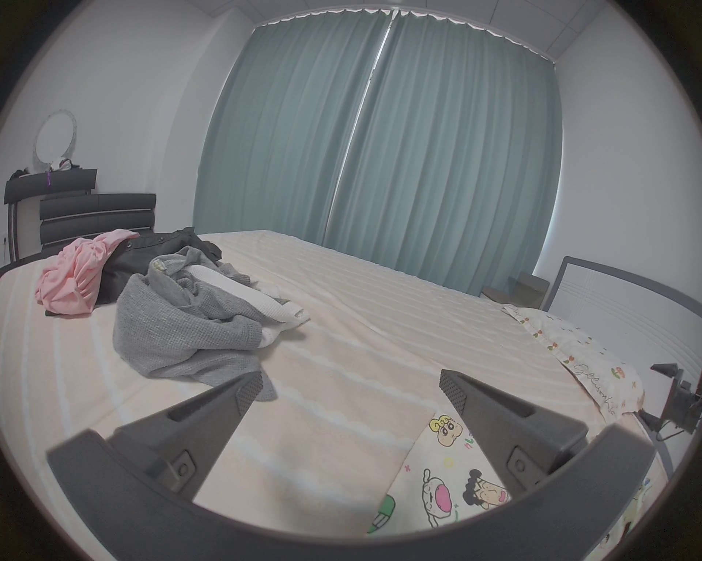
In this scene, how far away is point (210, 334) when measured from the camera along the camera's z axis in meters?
0.173

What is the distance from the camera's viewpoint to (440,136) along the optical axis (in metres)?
1.037

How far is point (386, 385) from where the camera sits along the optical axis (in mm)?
248

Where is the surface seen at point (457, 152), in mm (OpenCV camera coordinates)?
(748, -887, 1040)

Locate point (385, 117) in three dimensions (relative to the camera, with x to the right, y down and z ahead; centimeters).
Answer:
(26.1, -117.4, 108.6)

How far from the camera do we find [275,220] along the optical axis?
1.485m

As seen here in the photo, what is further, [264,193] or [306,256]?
[264,193]

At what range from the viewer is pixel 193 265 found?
0.808 ft

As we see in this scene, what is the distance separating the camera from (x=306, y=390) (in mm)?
211

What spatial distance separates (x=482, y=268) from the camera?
1244 millimetres

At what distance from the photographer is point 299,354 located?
0.885ft

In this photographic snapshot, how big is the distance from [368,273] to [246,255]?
494 mm

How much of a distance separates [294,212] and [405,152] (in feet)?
3.072

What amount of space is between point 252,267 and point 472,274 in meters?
1.385

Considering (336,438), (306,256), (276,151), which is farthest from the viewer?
(276,151)

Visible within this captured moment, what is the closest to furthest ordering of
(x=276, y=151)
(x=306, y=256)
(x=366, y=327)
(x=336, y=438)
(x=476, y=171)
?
(x=336, y=438), (x=366, y=327), (x=306, y=256), (x=476, y=171), (x=276, y=151)

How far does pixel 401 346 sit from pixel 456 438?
0.647ft

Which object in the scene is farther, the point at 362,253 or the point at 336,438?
the point at 362,253

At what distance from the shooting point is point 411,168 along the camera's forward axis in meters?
1.148

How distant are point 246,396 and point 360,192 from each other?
1.381 m

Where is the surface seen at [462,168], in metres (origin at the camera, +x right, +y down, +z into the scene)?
(0.783, -0.772, 1.067)

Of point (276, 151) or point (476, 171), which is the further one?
point (276, 151)

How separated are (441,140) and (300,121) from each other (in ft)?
3.614
